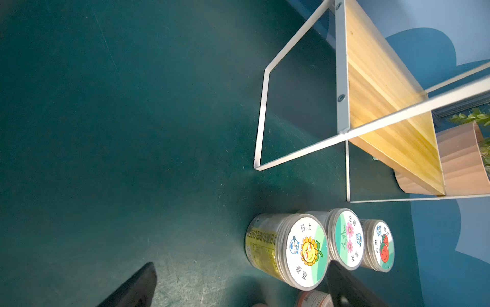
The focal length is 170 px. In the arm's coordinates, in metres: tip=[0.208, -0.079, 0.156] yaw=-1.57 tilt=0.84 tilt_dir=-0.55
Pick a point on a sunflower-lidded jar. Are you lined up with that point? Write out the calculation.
Sunflower-lidded jar: pixel (286, 246)
Where the gripper would land if it went straight down: (184, 231)
Offset right in the picture ≈ 0.093 m
Offset up in the picture ≈ -0.013 m
Picture right, in the arm's axes = (cos(yaw), sin(yaw)) = (cos(-1.57), sin(-1.57)) = (0.001, -1.000)
Picture up, in the arm's axes = (-sin(yaw), cos(yaw)) = (1.000, 0.001)
Move = offset right × picture right + offset up × picture up = 0.093 × (0.001, -1.000) + (-0.013) × (1.000, 0.001) = (-0.013, -0.093) m
Goal = tip + move = (0.208, -0.079) + (-0.013, -0.093) = (0.195, -0.172) m
Length of the move = √((-0.013)² + (-0.093)²) = 0.094 m
Lined up (within 0.02 m)? 0.094 ≥ 0.02, so no
